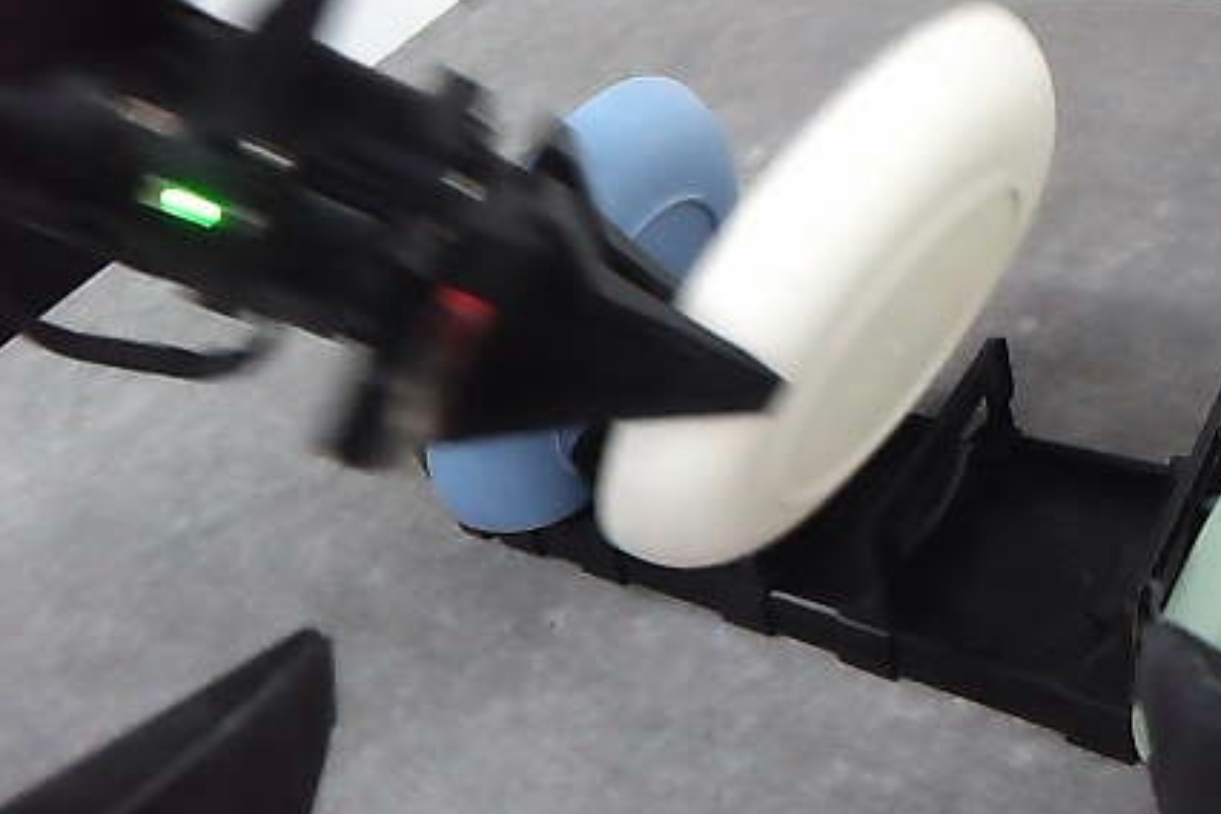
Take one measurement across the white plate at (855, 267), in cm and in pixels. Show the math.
True size ≈ 17.8 cm
Opposite edges: (643, 557), (1027, 28)
Size in pixels = √((1027 − 643)² + (557 − 28)²) = 654 px
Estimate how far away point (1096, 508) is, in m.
0.500
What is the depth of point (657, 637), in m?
0.523
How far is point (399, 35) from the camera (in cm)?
126.7
